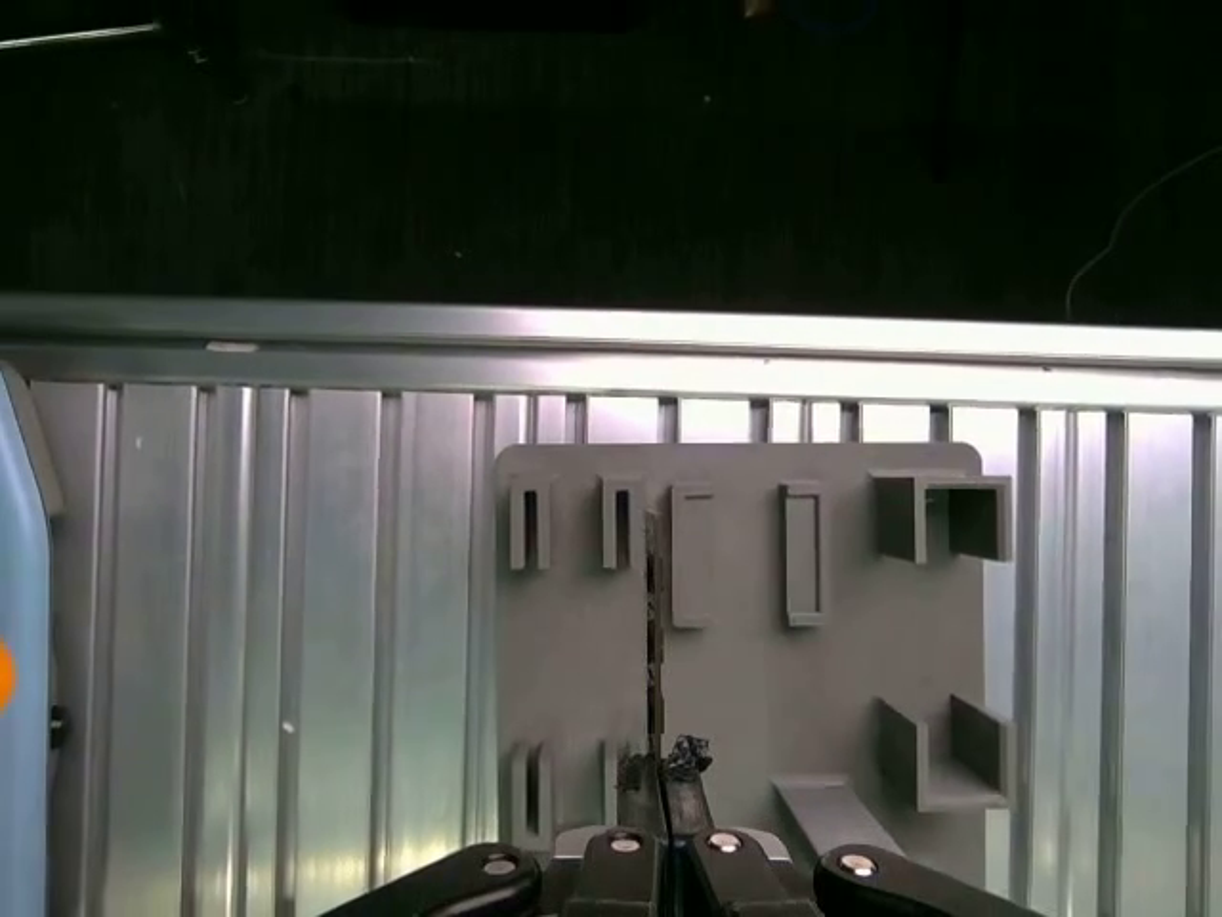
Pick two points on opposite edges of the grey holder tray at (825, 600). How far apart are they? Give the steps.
Physical size ≈ 20.5 cm
Edges: (499, 661), (982, 661)
Size in the image = 982 - 499 = 483 px
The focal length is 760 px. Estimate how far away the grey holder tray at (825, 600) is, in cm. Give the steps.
Distance from the camera = focal length × physical size / size in the image = 760 × 20.5 / 483 = 32.3 cm
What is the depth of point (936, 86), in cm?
113.5
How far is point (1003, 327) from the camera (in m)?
0.328
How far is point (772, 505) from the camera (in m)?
0.319
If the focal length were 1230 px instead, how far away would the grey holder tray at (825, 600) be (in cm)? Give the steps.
Distance from the camera = focal length × physical size / size in the image = 1230 × 20.5 / 483 = 52.2 cm
